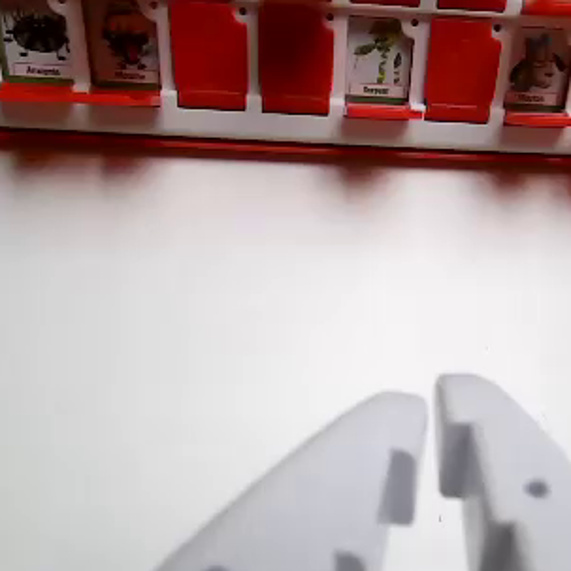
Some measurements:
The span of the red board at (208, 32) from edge to edge is 2.6 centimeters.
